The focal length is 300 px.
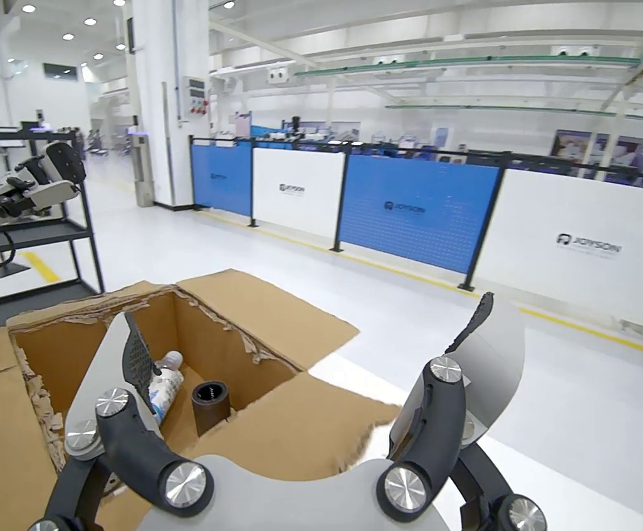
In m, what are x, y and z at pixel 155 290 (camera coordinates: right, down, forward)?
(-0.283, 0.044, 0.478)

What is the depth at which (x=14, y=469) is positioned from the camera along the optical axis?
198 millimetres

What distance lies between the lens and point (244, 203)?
4183 mm

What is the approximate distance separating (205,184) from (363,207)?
8.538ft

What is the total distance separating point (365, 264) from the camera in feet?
9.99

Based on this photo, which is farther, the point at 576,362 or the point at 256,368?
the point at 576,362

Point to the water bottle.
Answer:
[167,379]

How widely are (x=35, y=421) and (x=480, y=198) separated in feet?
9.45

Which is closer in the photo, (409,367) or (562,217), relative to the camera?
(409,367)

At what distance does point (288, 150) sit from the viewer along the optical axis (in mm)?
3617

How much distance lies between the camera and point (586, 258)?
222.2 centimetres

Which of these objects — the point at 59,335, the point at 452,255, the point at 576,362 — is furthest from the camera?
the point at 452,255

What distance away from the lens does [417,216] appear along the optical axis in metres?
2.91

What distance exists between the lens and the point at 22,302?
4.003 ft

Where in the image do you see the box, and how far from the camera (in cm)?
[274,314], 46.2 cm

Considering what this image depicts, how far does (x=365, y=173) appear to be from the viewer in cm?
313.3

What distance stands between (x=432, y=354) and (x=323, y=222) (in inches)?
85.40

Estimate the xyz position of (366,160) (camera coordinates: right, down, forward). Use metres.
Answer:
(0.387, -1.031, 3.093)

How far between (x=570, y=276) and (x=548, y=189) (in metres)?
0.68
